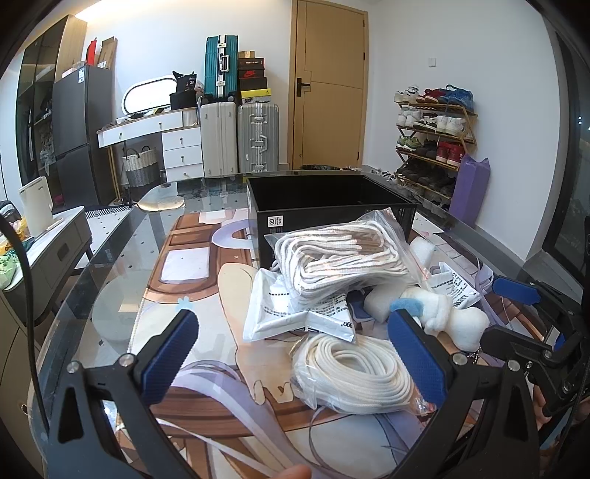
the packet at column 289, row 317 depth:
13.7 cm
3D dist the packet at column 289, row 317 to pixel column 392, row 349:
7.6 cm
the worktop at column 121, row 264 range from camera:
22.8 cm
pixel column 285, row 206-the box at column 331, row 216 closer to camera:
the box at column 331, row 216
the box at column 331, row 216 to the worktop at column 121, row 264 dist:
26.2 cm
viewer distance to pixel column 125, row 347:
13.4 cm
